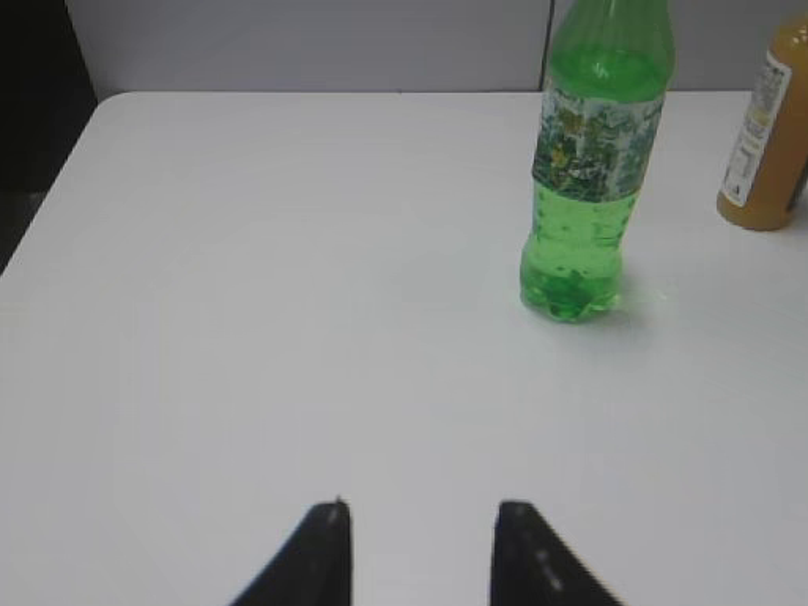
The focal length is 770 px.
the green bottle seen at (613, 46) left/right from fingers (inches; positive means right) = 3.8
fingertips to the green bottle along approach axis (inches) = 11.9
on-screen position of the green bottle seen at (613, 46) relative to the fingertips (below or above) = above
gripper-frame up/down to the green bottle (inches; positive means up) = 3.2
